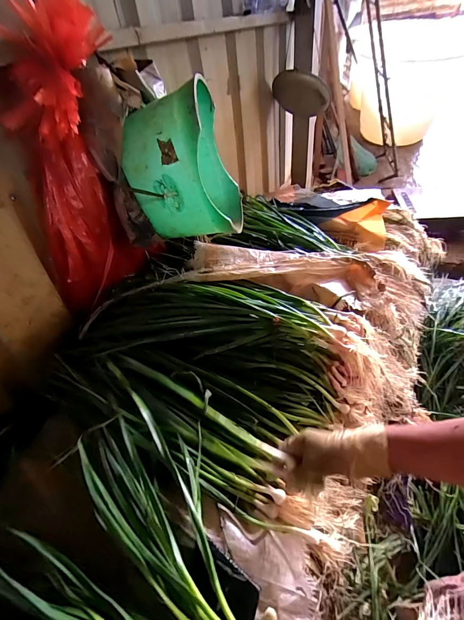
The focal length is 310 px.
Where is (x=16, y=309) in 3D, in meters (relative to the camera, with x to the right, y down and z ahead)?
(-0.457, -0.002, 0.663)

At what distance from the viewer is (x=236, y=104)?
1.126 m

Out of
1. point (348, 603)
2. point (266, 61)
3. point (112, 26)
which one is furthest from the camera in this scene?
point (266, 61)

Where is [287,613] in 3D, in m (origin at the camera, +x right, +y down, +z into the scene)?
(0.068, 0.371, 0.383)

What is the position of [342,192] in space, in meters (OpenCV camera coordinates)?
(0.410, -0.434, 1.159)

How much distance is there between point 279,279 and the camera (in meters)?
0.745

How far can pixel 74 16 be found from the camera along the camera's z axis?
51.4cm

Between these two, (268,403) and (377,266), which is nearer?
(268,403)

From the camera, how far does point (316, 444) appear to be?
40.4 cm

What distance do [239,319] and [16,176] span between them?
1.676 ft

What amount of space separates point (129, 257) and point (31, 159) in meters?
0.301

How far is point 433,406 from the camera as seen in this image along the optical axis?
1.106 meters

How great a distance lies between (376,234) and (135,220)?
73.1 centimetres

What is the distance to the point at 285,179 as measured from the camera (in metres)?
1.751

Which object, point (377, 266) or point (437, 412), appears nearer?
point (377, 266)

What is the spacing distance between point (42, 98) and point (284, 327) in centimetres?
53.1

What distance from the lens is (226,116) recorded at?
3.714 feet

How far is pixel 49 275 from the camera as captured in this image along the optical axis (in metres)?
0.708

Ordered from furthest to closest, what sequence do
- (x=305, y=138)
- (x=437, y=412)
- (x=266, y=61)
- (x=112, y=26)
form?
(x=305, y=138)
(x=266, y=61)
(x=437, y=412)
(x=112, y=26)

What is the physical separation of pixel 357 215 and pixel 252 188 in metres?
0.705

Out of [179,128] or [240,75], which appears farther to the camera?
[240,75]

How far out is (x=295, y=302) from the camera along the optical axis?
637 millimetres

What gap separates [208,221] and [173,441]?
0.451 meters
